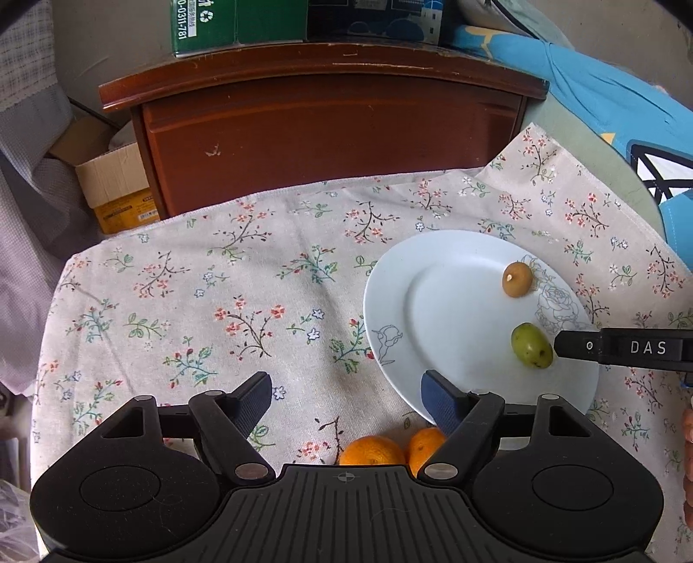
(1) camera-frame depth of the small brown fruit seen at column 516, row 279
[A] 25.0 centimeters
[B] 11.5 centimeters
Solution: A
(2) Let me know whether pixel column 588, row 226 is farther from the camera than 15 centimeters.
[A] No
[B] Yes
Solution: B
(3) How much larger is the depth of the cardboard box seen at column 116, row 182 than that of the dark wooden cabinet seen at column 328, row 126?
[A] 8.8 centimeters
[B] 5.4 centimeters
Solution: B
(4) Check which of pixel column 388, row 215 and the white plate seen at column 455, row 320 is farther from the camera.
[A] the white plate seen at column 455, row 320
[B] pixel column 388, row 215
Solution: B
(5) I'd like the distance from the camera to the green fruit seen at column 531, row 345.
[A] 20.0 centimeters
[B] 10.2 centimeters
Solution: A
